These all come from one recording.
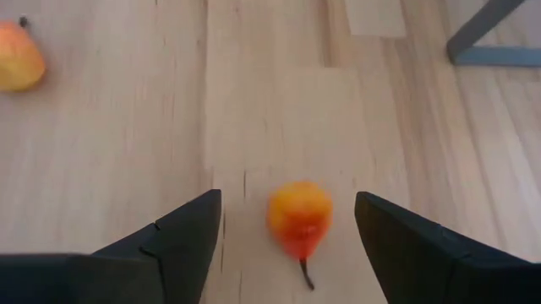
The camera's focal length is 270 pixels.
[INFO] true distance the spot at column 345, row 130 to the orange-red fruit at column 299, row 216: 6.5 cm.
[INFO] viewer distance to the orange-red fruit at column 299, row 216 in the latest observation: 11.5 cm.
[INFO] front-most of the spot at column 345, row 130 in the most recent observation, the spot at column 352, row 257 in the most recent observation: The spot at column 352, row 257 in the most recent observation.
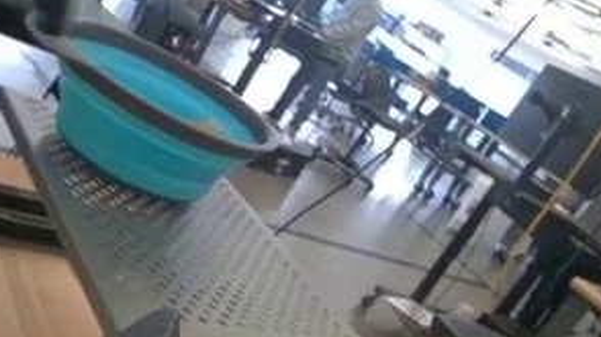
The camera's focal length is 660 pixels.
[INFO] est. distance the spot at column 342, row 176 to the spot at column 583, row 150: 263.2 cm.
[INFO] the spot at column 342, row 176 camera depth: 535.6 cm.
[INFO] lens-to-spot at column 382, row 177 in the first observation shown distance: 15.1 cm.
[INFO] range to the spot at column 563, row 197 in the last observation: 291.7 cm.
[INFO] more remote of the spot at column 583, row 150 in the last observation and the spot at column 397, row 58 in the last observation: The spot at column 397, row 58 in the last observation.
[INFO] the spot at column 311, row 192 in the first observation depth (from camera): 11.9 cm.
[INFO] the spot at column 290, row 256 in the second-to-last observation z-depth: 13.1 cm.
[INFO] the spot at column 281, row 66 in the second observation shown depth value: 451.2 cm.
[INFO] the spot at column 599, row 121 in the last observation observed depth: 284.3 cm.
